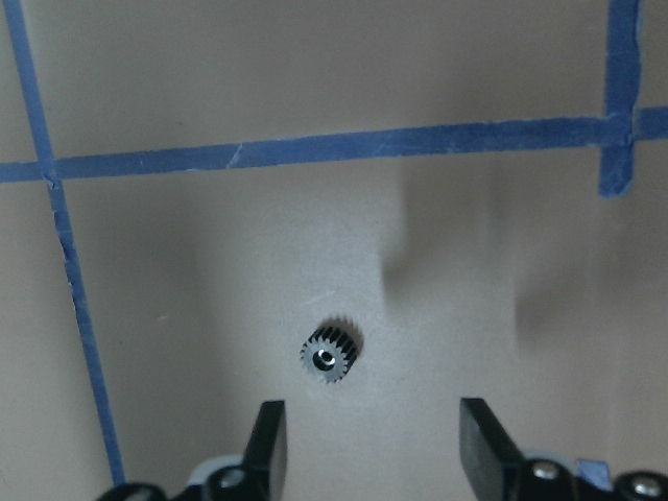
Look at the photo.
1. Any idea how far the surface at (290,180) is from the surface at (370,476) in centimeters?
approx 13.8 cm
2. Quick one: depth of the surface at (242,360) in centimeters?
About 22.8 cm from the camera.
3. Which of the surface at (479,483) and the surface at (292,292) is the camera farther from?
The surface at (292,292) is the farther one.
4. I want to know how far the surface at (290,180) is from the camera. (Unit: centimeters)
About 19.6 cm from the camera.
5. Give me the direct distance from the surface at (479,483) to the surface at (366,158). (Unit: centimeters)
Approximately 11.5 cm.
